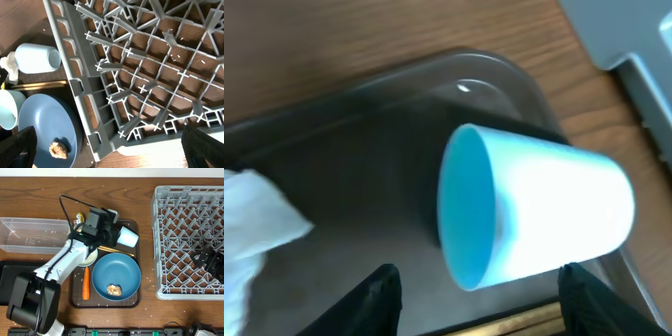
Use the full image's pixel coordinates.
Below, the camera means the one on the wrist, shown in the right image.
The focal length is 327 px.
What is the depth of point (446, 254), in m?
0.17
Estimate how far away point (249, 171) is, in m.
0.15
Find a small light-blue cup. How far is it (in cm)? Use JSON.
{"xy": [534, 220], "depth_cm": 13.1}
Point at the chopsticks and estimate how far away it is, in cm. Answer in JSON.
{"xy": [507, 324], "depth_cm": 18.4}
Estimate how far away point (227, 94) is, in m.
0.18
